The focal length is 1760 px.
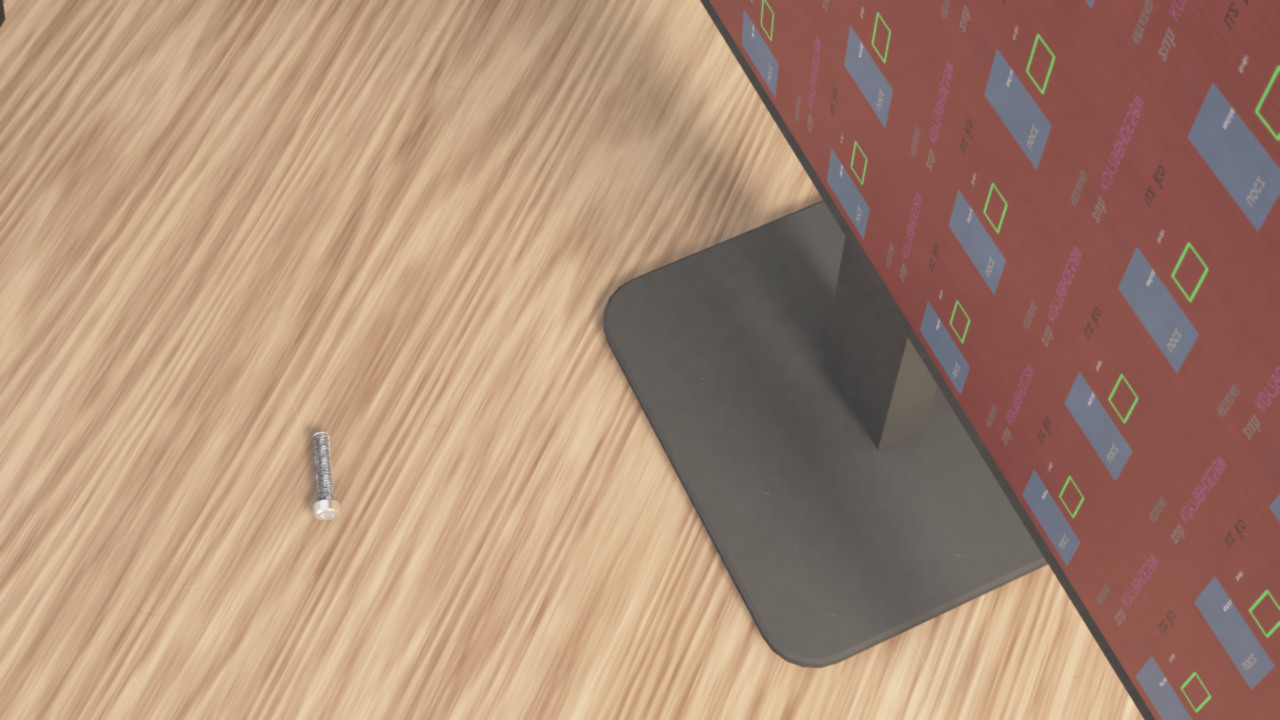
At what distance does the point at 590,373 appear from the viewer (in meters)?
0.87

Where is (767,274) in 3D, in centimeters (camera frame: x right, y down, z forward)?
(6.4, -4.3, 88.7)

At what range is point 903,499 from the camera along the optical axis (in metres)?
0.83

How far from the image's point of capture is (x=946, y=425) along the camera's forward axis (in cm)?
84.7

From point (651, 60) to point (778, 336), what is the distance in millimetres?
188

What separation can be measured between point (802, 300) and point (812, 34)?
226 millimetres

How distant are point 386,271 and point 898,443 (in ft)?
0.90

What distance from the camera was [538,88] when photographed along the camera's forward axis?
95.4 centimetres

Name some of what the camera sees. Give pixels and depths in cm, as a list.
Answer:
- monitor (1035, 310): 58.4 cm

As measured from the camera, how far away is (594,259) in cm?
90.4

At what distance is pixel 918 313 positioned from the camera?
688mm

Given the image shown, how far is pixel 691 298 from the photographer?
88.1 cm

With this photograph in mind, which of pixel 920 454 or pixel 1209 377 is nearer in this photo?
pixel 1209 377

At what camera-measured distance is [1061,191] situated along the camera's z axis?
53.2 cm

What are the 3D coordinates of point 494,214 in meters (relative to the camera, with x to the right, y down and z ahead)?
(-0.076, -0.076, 0.917)

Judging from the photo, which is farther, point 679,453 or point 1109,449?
point 679,453

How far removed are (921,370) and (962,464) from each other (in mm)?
79
